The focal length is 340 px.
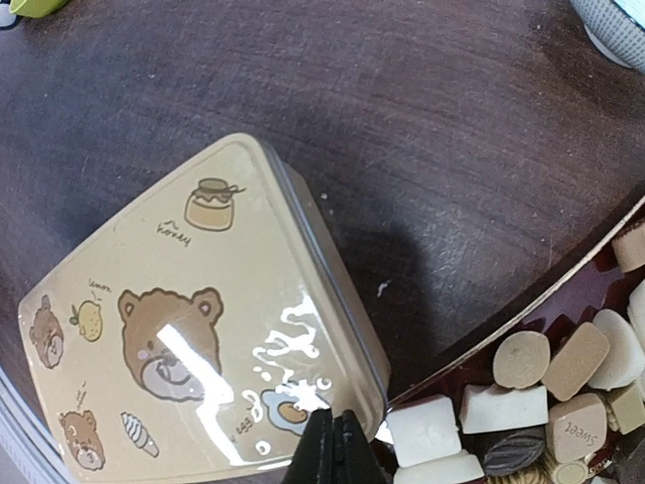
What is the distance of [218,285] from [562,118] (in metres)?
0.17

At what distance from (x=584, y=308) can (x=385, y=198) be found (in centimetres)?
10.5

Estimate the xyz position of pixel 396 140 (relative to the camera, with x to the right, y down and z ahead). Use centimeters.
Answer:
(3.2, -4.5, 15.0)

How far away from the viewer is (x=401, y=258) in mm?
146

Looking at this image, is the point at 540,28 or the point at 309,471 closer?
the point at 309,471

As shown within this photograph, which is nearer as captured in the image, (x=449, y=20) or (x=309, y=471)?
(x=309, y=471)

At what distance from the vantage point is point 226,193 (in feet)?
0.37

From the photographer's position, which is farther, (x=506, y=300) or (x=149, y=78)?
(x=149, y=78)

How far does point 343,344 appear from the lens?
9.9 centimetres

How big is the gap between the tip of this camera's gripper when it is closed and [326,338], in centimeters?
2.6

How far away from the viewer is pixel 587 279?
12.0 cm

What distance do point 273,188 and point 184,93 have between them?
0.12 metres

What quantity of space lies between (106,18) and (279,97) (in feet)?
0.72

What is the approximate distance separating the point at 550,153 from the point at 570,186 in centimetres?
1.8

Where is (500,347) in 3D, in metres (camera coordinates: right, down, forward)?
(0.068, 0.042, 0.118)

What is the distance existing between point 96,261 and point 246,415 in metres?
0.09

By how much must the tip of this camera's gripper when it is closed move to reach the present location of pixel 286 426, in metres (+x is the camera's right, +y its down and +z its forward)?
(-0.015, 0.007, 0.009)

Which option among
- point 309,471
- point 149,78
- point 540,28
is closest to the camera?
point 309,471

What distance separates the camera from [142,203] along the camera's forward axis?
4.73 inches

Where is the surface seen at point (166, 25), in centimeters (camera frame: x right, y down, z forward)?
(-11.5, -15.3, 19.3)

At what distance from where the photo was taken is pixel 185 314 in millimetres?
114

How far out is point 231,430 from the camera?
0.11m

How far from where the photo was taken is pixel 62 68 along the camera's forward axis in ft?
0.75

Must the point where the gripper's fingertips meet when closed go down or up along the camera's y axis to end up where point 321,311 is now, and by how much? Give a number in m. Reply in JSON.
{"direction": "up", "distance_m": 0.033}

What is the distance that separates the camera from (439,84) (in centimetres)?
14.6

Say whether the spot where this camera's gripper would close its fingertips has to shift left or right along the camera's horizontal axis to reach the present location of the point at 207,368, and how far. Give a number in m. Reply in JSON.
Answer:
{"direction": "left", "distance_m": 0.044}

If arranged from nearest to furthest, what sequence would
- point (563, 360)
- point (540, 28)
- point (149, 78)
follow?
point (563, 360), point (540, 28), point (149, 78)
